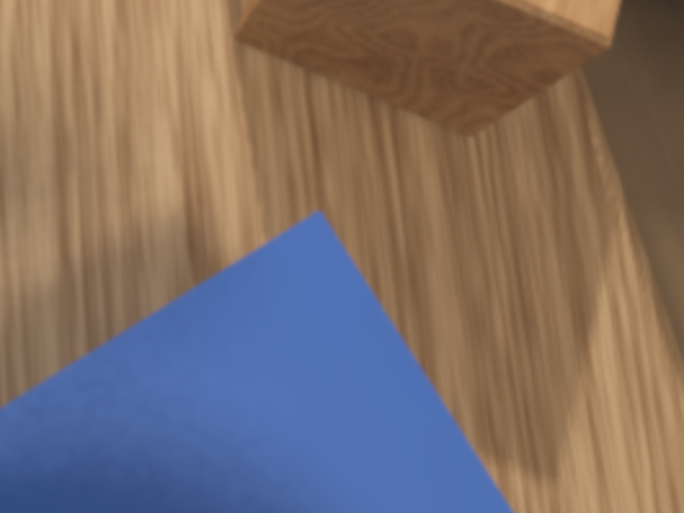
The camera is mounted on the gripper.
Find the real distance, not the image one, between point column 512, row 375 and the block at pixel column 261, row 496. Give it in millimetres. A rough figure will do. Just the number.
81
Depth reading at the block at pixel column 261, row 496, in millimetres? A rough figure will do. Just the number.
117
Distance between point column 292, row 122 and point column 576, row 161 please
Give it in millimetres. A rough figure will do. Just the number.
51
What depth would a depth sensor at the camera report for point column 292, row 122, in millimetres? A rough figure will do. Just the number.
186
